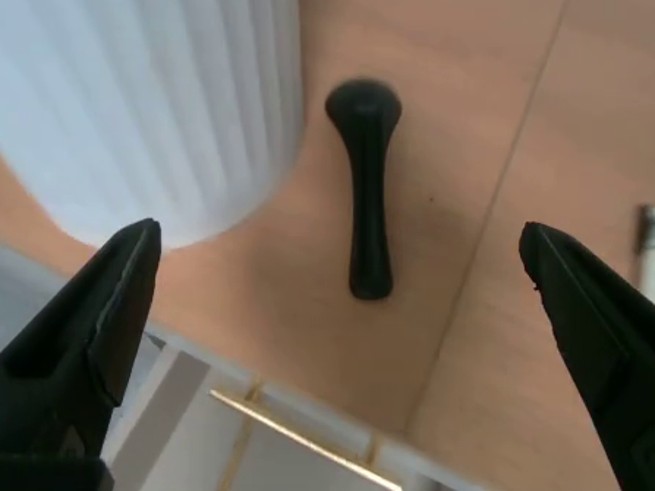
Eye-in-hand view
Q1. Estimate how far from the lens the black utensil at (x=365, y=189) is. Answer in cm. Use a full sentence.
A1. Looking through the camera, the black utensil at (x=365, y=189) is about 25.9 centimetres away.

Q2. Out of point (x=438, y=214) and point (x=447, y=430), which one is the farther away? Use a full sentence.
A2. Comparing how far point (x=438, y=214) and point (x=447, y=430) are from the camera, the farther is point (x=438, y=214).

Q3. Please compute the straight-line distance between point (x=430, y=208) and the black utensil at (x=365, y=189). Answer in cm. Use a full sentence.
A3. The vector from point (x=430, y=208) to the black utensil at (x=365, y=189) has a length of 4.4 centimetres.

Q4. Order point (x=440, y=90) and point (x=430, y=208) by distance to the camera: which is closest? Use a full sentence.
A4. Between point (x=440, y=90) and point (x=430, y=208), the one more in the foreground is point (x=430, y=208).

Q5. Find the depth of point (x=248, y=257). Answer in cm. Use a full sentence.
A5. The distance from the camera to point (x=248, y=257) is 25.4 centimetres.

Q6. How distant is point (x=438, y=214) from point (x=440, y=90) (cm)? Use a full sentence.
A6. Going straight from point (x=440, y=90) to point (x=438, y=214) covers 9.7 centimetres.

